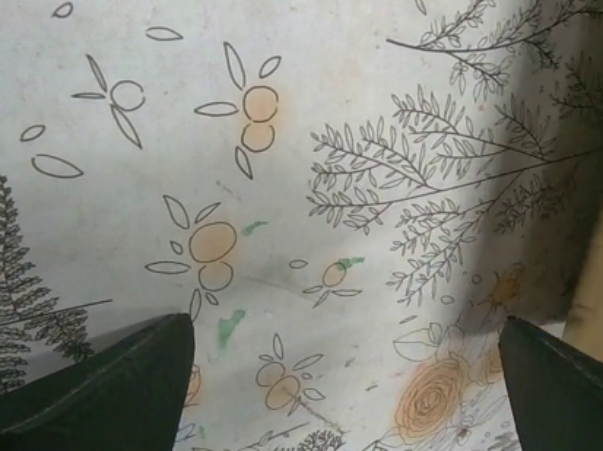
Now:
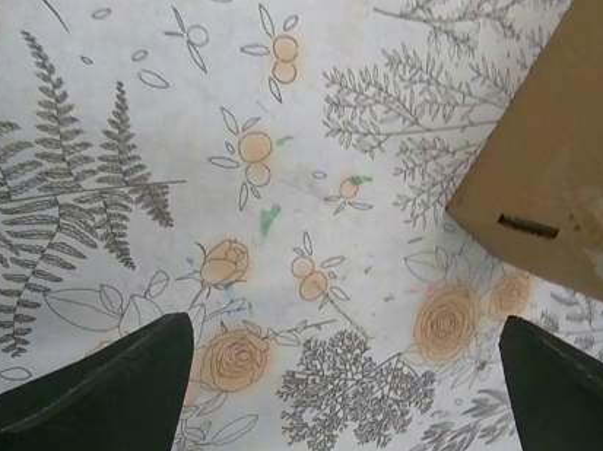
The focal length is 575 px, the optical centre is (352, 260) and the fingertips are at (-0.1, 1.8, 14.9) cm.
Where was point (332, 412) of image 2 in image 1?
out of view
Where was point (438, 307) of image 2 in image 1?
[425, 384]
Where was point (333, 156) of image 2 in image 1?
[318, 238]
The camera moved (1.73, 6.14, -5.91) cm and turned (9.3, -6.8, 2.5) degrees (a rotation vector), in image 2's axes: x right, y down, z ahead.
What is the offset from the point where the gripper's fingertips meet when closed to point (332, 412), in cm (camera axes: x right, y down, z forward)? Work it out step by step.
Same point in image 1: out of view, so can't triangulate
Depth by eye ≈ 25.5 cm
Right of the camera = (x − centre x) × depth ÷ focal length = (332 − 352) × 25.5 ÷ 575 = -0.9 cm
Down from the camera = (y − centre y) × depth ÷ focal length = (412 − 260) × 25.5 ÷ 575 = 6.7 cm
From the fingertips = (right, down, depth) − fingertips = (-0.9, 6.7, 25.5) − (-0.1, 1.8, 14.9) = (-0.8, 4.9, 10.6) cm
Would closing now pinch that exact spot? no
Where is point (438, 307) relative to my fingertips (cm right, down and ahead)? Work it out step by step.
Same point in image 1: (425, 384)
Lens distortion: small
Without the rotation = (425, 384) rotated by (-9.3, 6.8, -2.5) degrees = (509, 485)
Parallax in y = 485 − 307 = 178 px
Pixels from centre = 485 − 260 = 225 px
Depth = (focal length × move down − pixels from centre × move ahead) ÷ parallax = (575 × 6.14 − 225 × (-5.91)) ÷ 178 = (3530.5 − (-1329.75)) ÷ 178 = 4860.25 ÷ 178 = 27.3 cm
Right of the camera = (x − centre x) × depth ÷ focal length = (438 − 352) × 27.3 ÷ 575 = 4.1 cm
Down from the camera = (y − centre y) × depth ÷ focal length = (307 − 260) × 27.3 ÷ 575 = 2.2 cm
From the fingertips = (right, down, depth) − fingertips = (4.1, 2.2, 27.3) − (-0.1, 1.8, 14.9) = (4.2, 0.4, 12.4) cm
Would closing now pinch that exact spot? no
